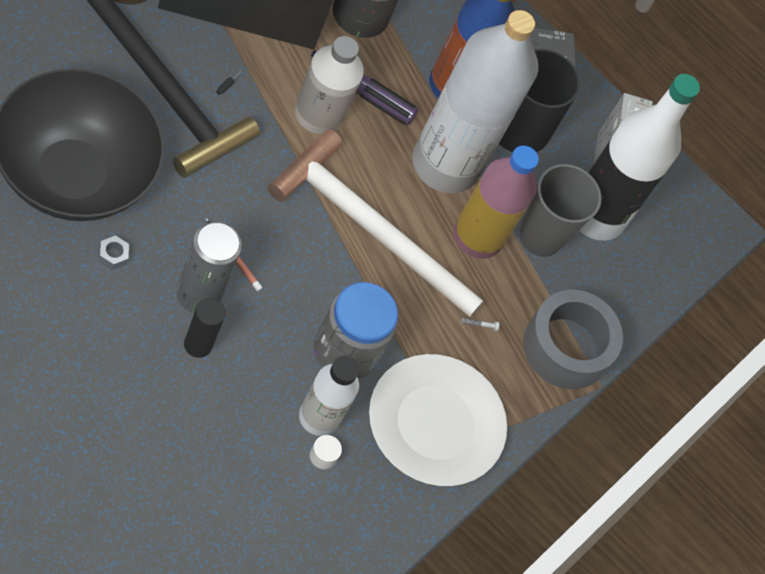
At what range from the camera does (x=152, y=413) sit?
2.288 m

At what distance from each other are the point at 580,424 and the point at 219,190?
1.110 m

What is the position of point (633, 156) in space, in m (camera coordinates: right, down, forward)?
(0.290, -0.150, 2.371)

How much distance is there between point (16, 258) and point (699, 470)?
143.9cm

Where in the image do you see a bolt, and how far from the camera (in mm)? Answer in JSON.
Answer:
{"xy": [482, 323], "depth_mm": 2430}

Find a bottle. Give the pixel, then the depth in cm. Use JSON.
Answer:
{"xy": [329, 86], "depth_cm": 241.3}

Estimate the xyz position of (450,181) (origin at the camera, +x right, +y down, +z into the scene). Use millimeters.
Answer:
(82, -127, 2487)

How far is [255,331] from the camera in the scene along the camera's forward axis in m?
2.364

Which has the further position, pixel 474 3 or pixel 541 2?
pixel 541 2

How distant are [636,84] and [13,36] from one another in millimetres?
1529

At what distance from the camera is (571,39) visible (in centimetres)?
262.9

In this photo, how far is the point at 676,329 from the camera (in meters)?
3.485

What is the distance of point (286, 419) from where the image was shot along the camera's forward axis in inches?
91.49

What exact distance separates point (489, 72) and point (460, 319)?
0.312 metres

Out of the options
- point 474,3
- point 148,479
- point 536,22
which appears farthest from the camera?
point 536,22

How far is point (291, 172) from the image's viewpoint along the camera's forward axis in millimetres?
2439

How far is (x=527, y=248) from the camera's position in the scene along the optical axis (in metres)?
2.499

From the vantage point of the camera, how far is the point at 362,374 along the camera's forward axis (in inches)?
92.71

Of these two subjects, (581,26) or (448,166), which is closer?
(448,166)
